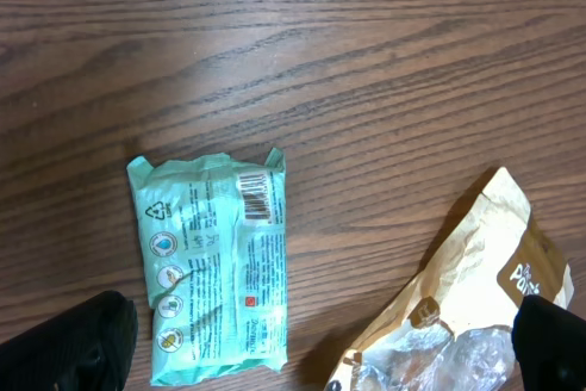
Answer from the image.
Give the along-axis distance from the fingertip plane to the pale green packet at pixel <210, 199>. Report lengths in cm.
9.7cm
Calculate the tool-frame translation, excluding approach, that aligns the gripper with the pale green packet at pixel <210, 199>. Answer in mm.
left 52mm, down 23mm
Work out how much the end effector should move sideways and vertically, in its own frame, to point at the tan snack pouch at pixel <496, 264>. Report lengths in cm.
right 12.0cm, down 9.1cm
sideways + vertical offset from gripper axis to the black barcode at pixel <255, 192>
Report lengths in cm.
left 3.0cm, down 2.3cm
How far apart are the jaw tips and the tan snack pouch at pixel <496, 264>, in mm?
201mm
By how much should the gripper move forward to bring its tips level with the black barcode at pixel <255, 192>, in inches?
4.2in
